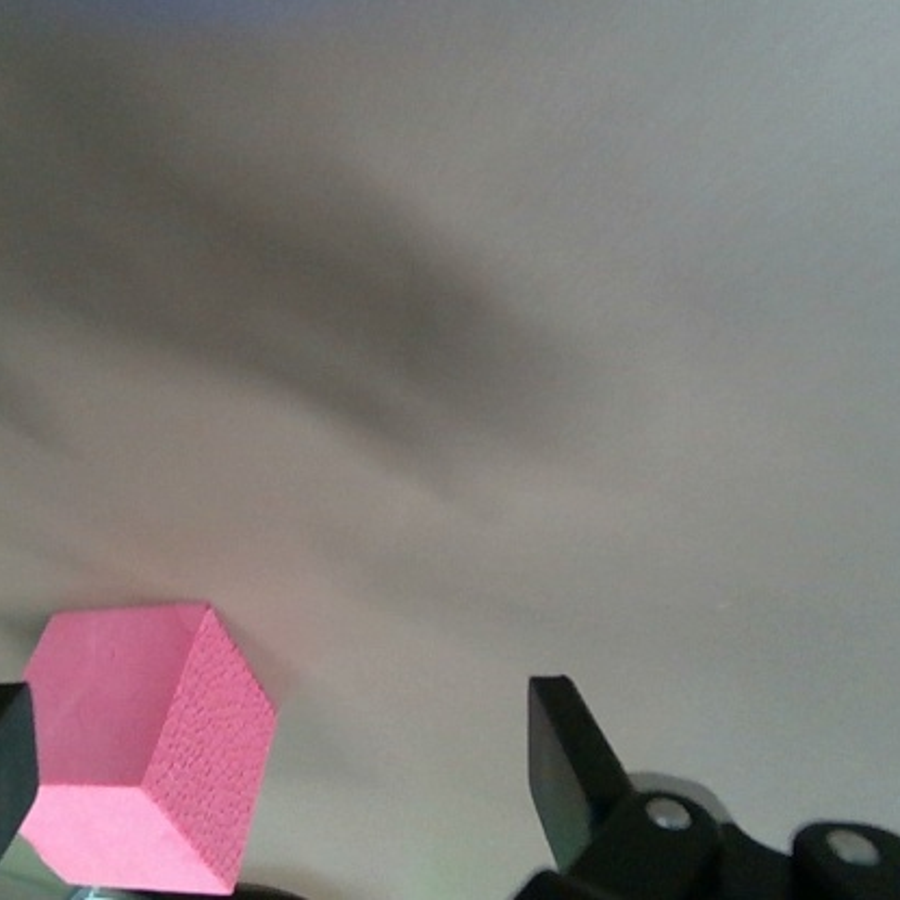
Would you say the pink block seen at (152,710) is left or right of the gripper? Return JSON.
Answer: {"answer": "left"}
